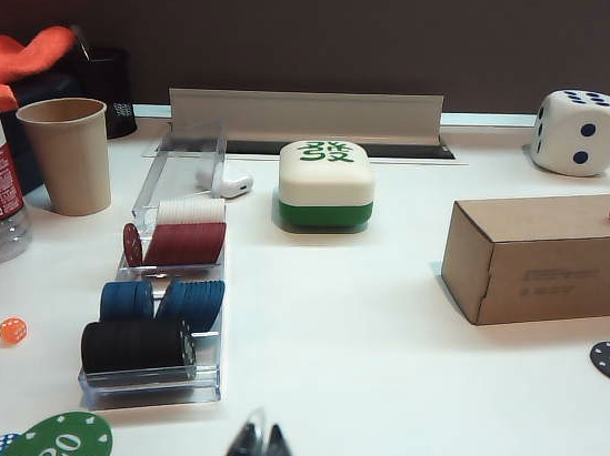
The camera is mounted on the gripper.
1. Tell me the distance from the camera to the paper cup located at <66, 153>. In mm, please.
The paper cup located at <66, 153> is at a depth of 444 mm.
2. As seen in the photo, which lies farther from the camera: the white-and-green case located at <326, 182> or the box located at <550, 259>?
Of the white-and-green case located at <326, 182> and the box located at <550, 259>, the one with the larger depth is the white-and-green case.
3. is the point at <598, 18> closer than 500 mm to the camera
(yes/no)
no
4. As seen in the photo, which lies farther from the camera: the point at <609, 68> or the point at <287, 389>?
For the point at <609, 68> versus the point at <287, 389>, the deeper object is the point at <609, 68>.
5. Tell me how far into the scene the point at <546, 320> sits, measured from the camera. In mm, please.
Seen from the camera, the point at <546, 320> lies at a depth of 358 mm.
6. In terms of distance from the camera, does the point at <168, 64> exceed the point at <61, 396>? (yes/no)
yes
